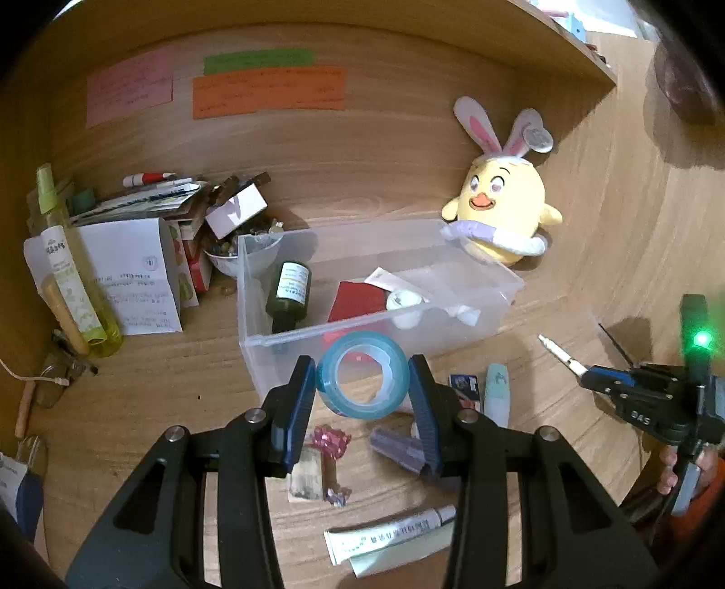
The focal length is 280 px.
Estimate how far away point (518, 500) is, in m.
0.14
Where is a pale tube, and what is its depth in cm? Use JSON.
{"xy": [396, 528], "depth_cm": 12.5}
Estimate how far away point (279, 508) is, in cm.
13.9
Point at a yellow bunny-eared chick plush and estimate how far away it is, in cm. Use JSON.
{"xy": [502, 193], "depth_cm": 34.4}
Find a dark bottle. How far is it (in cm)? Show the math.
Pixel: (288, 299)
Edges: (269, 295), (308, 300)
Size in the image = √((308 − 269)² + (300 − 295)²) = 39 px
Real size ≈ 3.8 cm
Depth = focal length × real size ÷ size in the image = 280 × 3.8 ÷ 39 = 27.3 cm
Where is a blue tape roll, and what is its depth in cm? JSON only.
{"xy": [379, 346], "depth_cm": 11.9}
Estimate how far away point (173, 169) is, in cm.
28.8
